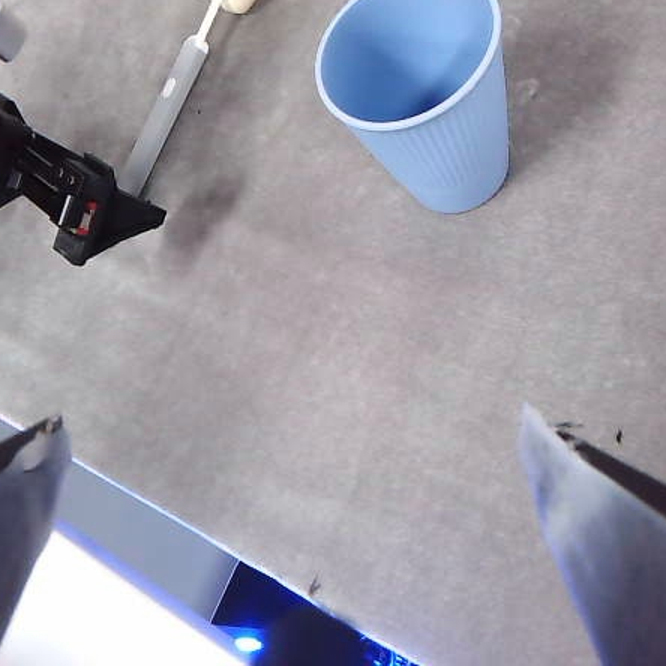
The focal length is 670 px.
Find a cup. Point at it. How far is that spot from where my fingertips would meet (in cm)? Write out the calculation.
Where the fingertips would meet: at (299, 434), depth ≈ 13.4 cm
Cup: at (410, 69), depth ≈ 35.5 cm
Forward = object depth − fingertip depth = 35.5 − 13.4 = 22.1 cm
Right of the fingertips ≈ 5.8 cm
Down from the fingertips ≈ -14.9 cm
Distance = √(forward² + right² + down²) = √(22.1² + 5.8² + (-14.9)²) = 27.3 cm
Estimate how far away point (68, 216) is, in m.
0.38
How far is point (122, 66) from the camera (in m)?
0.54
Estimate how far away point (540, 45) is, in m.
0.39
